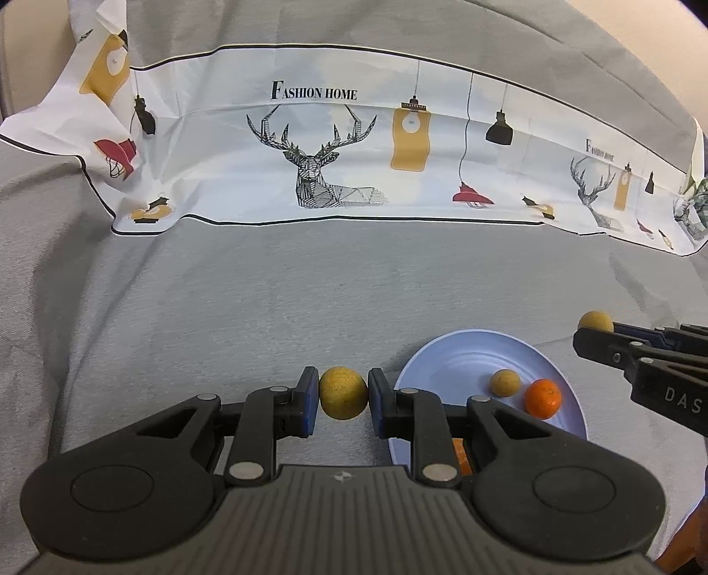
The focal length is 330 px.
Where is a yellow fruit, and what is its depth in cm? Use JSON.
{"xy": [344, 392], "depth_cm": 13.2}
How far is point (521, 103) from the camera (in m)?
0.452
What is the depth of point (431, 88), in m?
0.430
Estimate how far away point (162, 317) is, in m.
0.276
